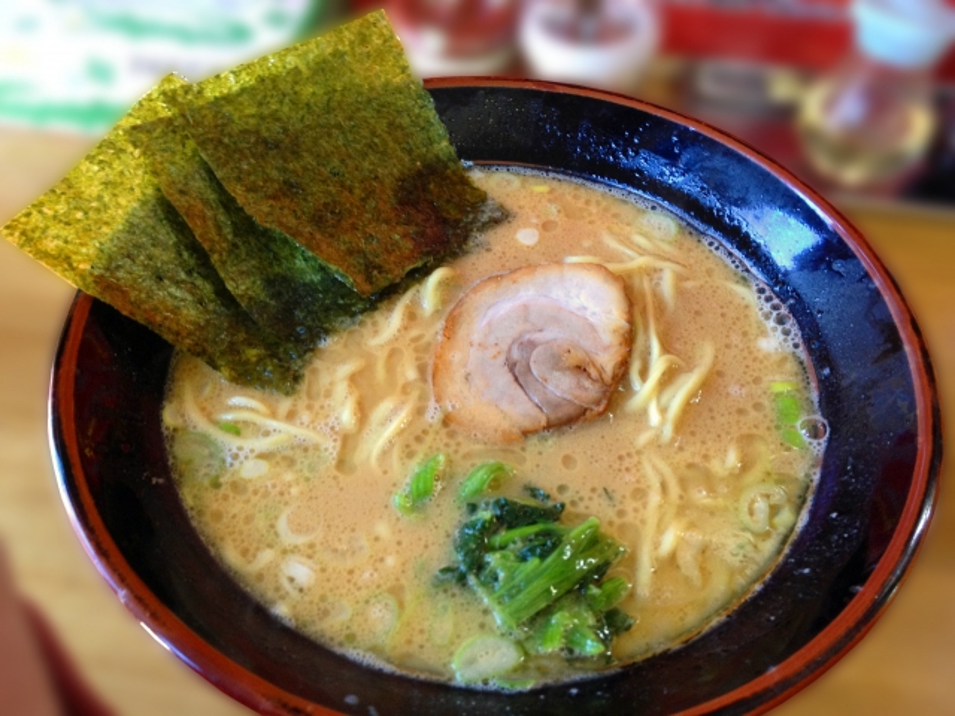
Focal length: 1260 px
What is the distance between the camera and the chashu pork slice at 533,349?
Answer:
About 334 mm
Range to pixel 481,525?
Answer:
About 302 mm
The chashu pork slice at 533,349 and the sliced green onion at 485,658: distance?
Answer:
About 85 mm
